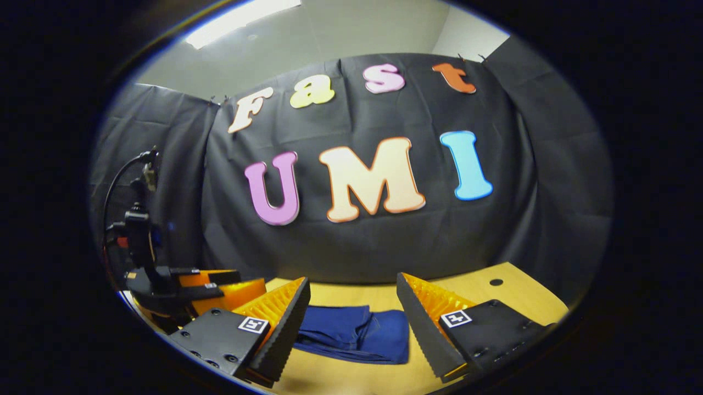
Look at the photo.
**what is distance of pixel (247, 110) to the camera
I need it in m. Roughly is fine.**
It's 0.74m away.

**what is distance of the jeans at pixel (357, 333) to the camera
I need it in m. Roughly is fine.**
It's 0.30m away.

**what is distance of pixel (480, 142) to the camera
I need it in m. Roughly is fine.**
It's 0.49m away.

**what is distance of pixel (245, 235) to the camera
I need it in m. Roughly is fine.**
It's 0.73m away.

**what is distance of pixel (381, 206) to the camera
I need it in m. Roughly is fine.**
It's 0.58m away.

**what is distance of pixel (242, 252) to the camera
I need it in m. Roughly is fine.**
It's 0.76m away.

